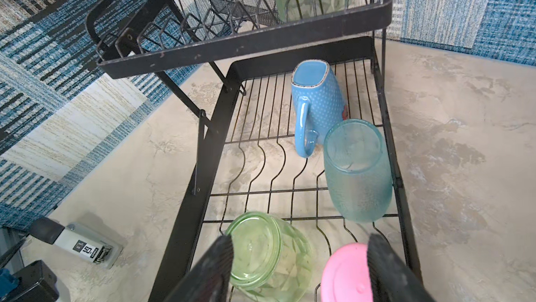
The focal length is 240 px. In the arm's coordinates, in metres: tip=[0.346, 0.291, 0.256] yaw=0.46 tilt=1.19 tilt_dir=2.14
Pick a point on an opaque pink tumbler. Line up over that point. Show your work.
Opaque pink tumbler: at (346, 281)
Going straight down, the gripper lands at: (338, 293)
Error right in the picture ≈ 0.007 m
Error up in the picture ≈ 0.007 m
Picture right, in the arm's axes = (cos(yaw), sin(yaw)) = (cos(0.46), sin(0.46)) = (0.896, 0.444)
Picture up, in the arm's axes = (-sin(yaw), cos(yaw)) = (-0.444, 0.896)
Move = error right · picture right + error up · picture up = 0.007 · (0.896, 0.444) + 0.007 · (-0.444, 0.896) = (0.003, 0.009) m
Goal = tip + move = (0.346, 0.291) + (0.003, 0.009) = (0.349, 0.300) m
Distance to move = √(0.003² + 0.009²) = 0.009 m
Lined up already (within 0.02 m)? 0.009 < 0.02, so yes
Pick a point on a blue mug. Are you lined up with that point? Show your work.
Blue mug: at (320, 105)
Going straight down, the gripper lands at: (338, 293)
Error right in the picture ≈ -0.007 m
Error up in the picture ≈ 0.197 m
Picture right, in the arm's axes = (cos(yaw), sin(yaw)) = (cos(0.46), sin(0.46)) = (0.896, 0.444)
Picture up, in the arm's axes = (-sin(yaw), cos(yaw)) = (-0.444, 0.896)
Move = error right · picture right + error up · picture up = -0.007 · (0.896, 0.444) + 0.197 · (-0.444, 0.896) = (-0.094, 0.173) m
Goal = tip + move = (0.346, 0.291) + (-0.094, 0.173) = (0.252, 0.464) m
Distance to move = √((-0.094)² + 0.173²) = 0.197 m
Lined up (within 0.02 m)? 0.197 ≥ 0.02, so no
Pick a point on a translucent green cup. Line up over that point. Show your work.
Translucent green cup: at (271, 273)
Going straight down, the gripper lands at: (338, 293)
Error right in the picture ≈ -0.064 m
Error up in the picture ≈ 0.019 m
Picture right, in the arm's axes = (cos(yaw), sin(yaw)) = (cos(0.46), sin(0.46)) = (0.896, 0.444)
Picture up, in the arm's axes = (-sin(yaw), cos(yaw)) = (-0.444, 0.896)
Move = error right · picture right + error up · picture up = -0.064 · (0.896, 0.444) + 0.019 · (-0.444, 0.896) = (-0.066, -0.011) m
Goal = tip + move = (0.346, 0.291) + (-0.066, -0.011) = (0.280, 0.280) m
Distance to move = √((-0.066)² + (-0.011)²) = 0.067 m
Lined up already (within 0.02 m)? 0.067 ≥ 0.02, so no
